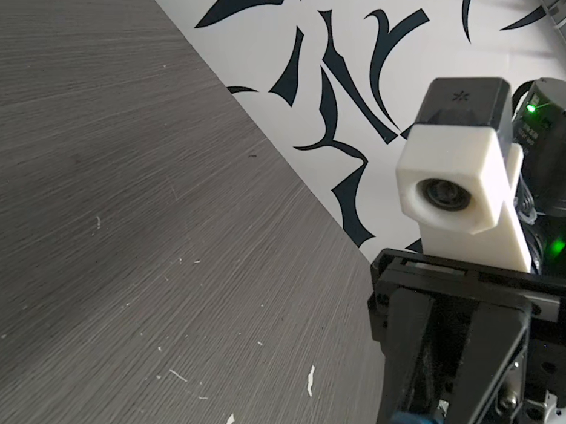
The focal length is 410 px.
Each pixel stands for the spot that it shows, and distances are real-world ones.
The estimated distance from point (221, 282) to point (381, 152) is 365 mm.
When point (381, 152) and point (221, 282) are compared by distance to the camera, the closer is point (221, 282).
Behind point (462, 140), at a greater camera distance, sits point (355, 114), by 548 mm.
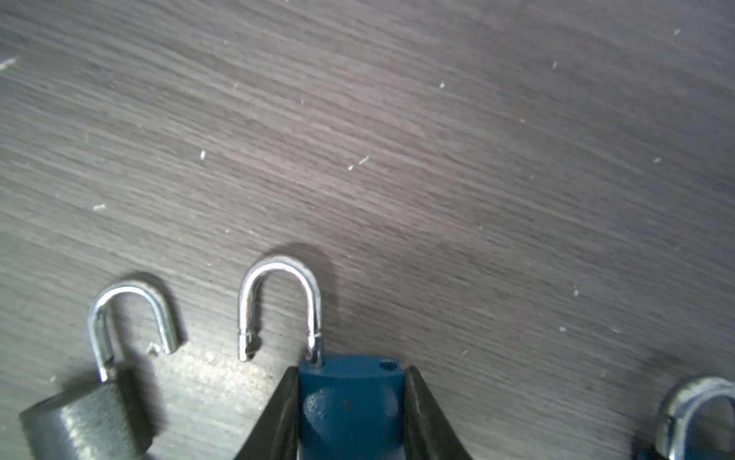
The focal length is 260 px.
The estimated distance from point (125, 378) to point (640, 158) is 209 mm.
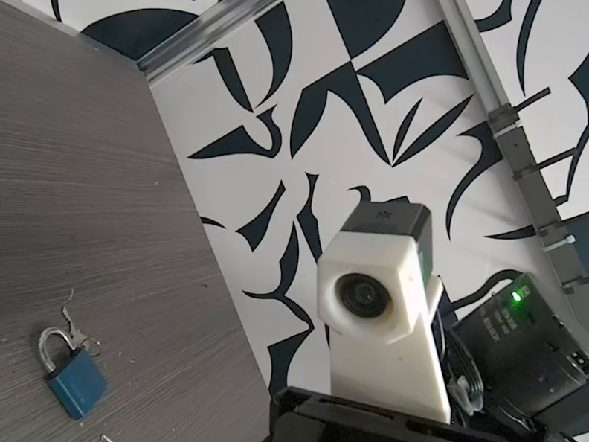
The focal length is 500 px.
The estimated distance from point (537, 167) to point (463, 193) is 96 mm.
